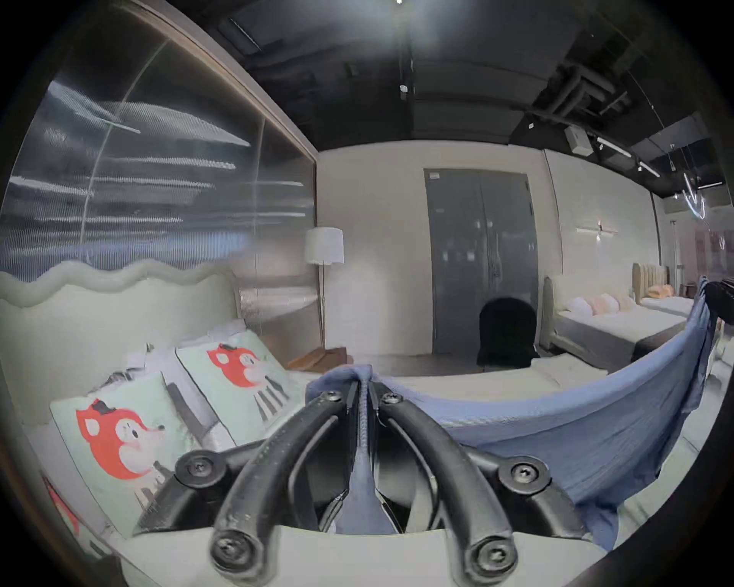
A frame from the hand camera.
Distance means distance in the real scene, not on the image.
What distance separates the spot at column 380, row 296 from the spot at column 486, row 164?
about 2.21 metres

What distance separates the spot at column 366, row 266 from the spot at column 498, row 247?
about 1.64 metres

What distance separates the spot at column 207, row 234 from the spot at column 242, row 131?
about 0.91 metres

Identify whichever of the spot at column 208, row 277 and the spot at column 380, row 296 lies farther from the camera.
the spot at column 380, row 296

